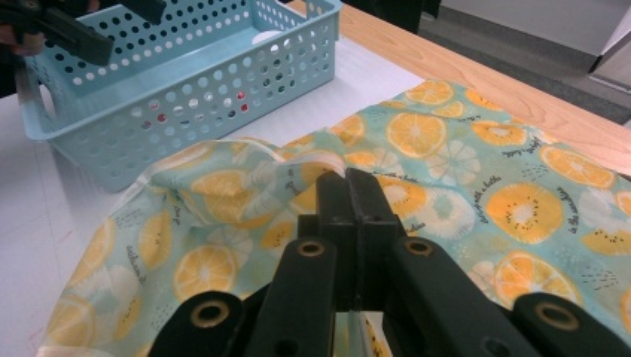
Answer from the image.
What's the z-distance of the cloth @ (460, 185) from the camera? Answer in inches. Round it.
10
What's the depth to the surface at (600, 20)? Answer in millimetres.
1229
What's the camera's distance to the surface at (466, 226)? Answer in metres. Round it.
0.24
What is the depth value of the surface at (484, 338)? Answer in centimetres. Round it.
5
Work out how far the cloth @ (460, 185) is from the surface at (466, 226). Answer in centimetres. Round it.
4
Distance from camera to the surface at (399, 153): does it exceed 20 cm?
yep
